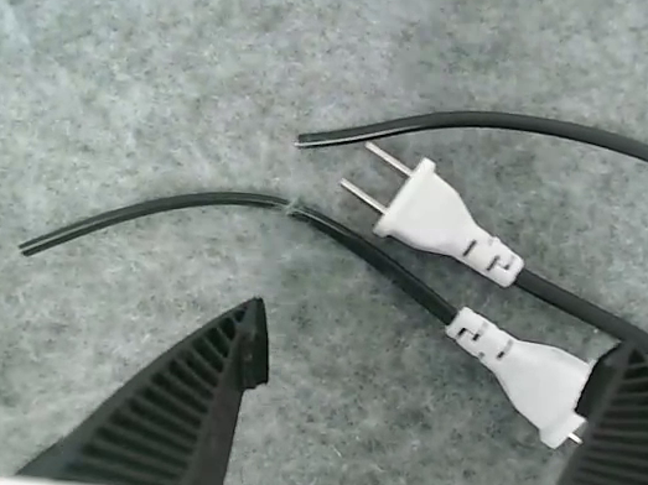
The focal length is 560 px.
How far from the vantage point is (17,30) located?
16.2 cm

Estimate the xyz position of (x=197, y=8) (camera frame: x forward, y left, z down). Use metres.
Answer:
(0.166, 0.038, -0.071)

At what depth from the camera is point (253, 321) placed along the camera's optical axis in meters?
0.119

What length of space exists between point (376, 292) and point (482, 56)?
79mm

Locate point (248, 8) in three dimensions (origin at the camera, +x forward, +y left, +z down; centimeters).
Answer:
(16.7, 2.3, -7.1)

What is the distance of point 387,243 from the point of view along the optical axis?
15.8 centimetres

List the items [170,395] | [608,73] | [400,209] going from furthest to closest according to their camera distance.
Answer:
[608,73] > [400,209] > [170,395]

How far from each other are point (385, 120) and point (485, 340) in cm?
6.8

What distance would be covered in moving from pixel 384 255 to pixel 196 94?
0.072m

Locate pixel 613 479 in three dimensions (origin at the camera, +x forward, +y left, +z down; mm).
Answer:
(85, -43, 35)

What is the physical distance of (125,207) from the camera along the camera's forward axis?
15.7cm

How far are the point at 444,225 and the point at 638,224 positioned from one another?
0.202 feet

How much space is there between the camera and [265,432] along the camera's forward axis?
0.151m

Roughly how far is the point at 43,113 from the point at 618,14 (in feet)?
0.577

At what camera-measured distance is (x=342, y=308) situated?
15.7 centimetres

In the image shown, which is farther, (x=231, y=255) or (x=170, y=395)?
(x=231, y=255)

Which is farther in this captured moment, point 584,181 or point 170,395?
point 584,181

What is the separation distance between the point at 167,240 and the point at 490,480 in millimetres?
109

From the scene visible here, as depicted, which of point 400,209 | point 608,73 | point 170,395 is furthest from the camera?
point 608,73

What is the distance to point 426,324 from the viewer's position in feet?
0.516

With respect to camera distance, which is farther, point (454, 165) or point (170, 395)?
point (454, 165)

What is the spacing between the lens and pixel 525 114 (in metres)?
0.168

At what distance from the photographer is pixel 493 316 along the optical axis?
0.521 ft
